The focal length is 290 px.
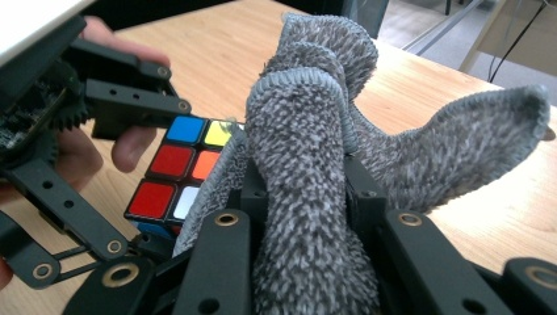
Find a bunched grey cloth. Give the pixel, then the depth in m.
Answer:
[309,197], 0.063 m

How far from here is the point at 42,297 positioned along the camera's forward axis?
7.03 inches

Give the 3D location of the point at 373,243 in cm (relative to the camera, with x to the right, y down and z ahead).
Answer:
(2.4, 2.1, 7.0)

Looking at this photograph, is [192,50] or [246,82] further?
[192,50]

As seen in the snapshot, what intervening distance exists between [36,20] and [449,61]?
1879mm

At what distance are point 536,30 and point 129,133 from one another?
62.88 inches

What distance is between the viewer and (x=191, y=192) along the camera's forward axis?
0.389 ft

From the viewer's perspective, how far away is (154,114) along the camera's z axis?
149 millimetres

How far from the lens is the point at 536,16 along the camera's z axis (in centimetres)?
114.2

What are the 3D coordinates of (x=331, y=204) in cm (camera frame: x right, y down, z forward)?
(1.2, 1.0, 6.3)

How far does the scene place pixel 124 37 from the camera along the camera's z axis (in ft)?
1.436

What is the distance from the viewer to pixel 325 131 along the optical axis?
7.3 cm

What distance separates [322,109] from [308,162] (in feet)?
0.056

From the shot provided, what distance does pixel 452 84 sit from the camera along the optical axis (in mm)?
416

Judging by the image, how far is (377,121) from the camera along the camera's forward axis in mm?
337

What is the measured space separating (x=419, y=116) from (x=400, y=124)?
0.120 ft

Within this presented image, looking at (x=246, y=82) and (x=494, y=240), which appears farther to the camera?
(x=246, y=82)

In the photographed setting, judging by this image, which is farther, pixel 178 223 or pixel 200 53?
pixel 200 53
